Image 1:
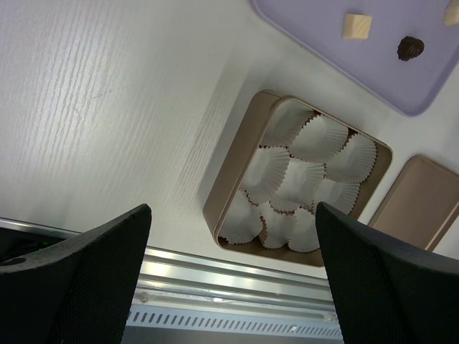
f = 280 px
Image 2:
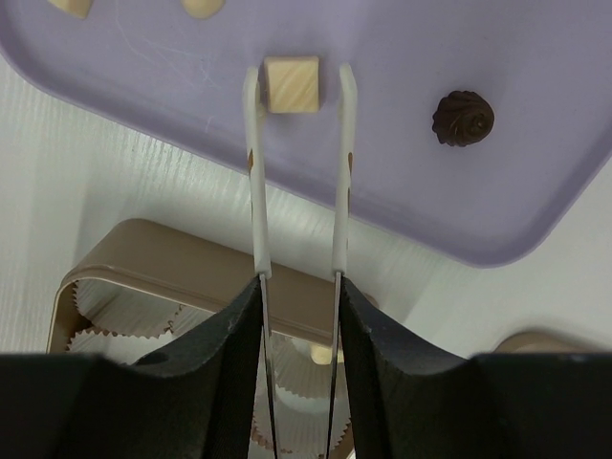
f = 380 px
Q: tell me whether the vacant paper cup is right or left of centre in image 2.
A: Left
